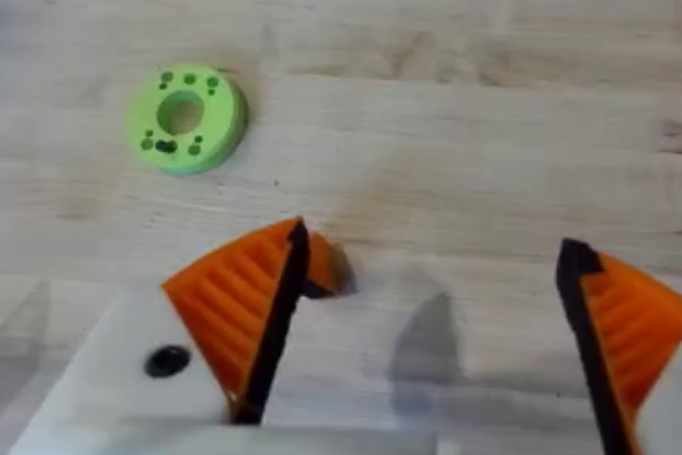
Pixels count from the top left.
<question>From this photo, how wide is the green disc near 187,109? Reply in plain English.</question>
<answer>Looks like 3.6in.</answer>
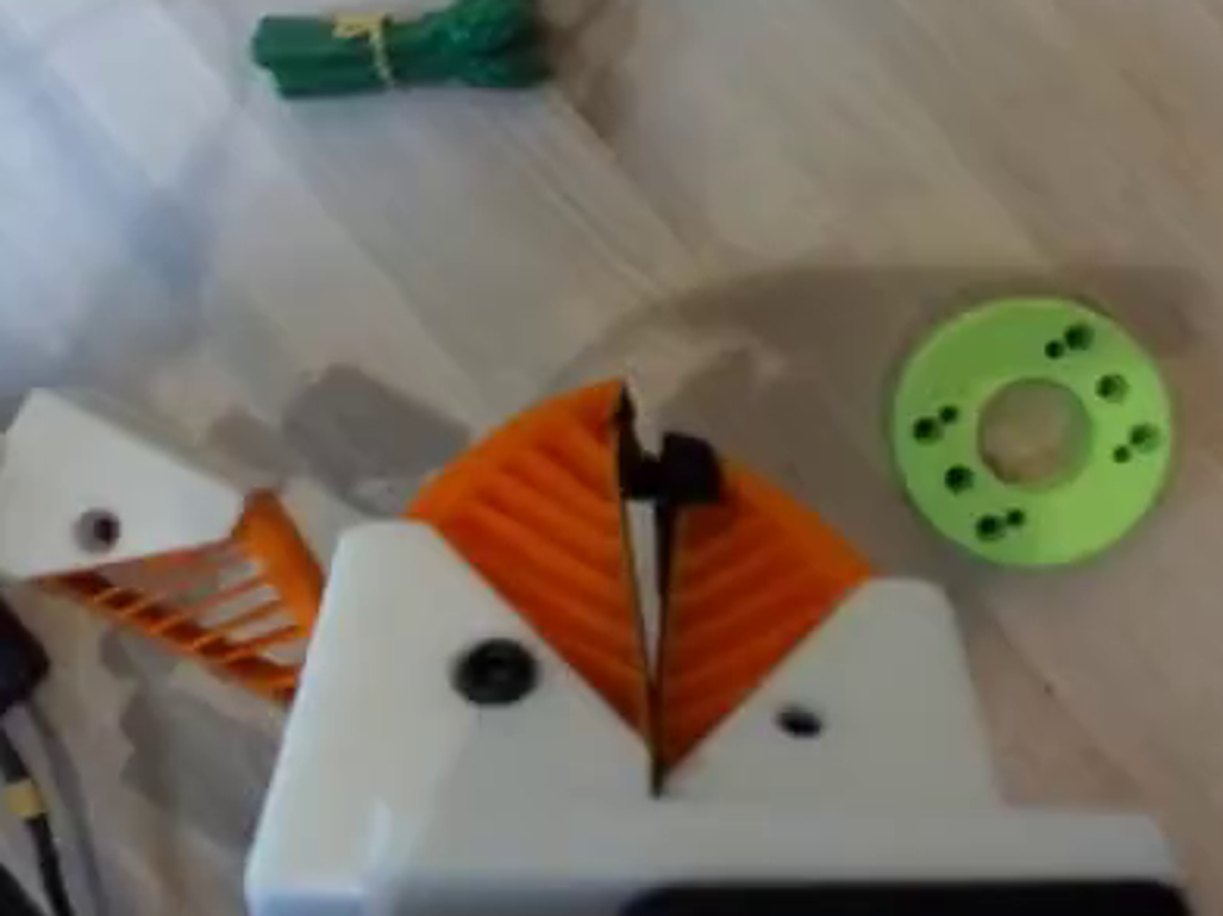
<question>From this photo, how wide is the round green disc near 1018,339? Reply in plain English.</question>
<answer>Looks like 3.5in.</answer>
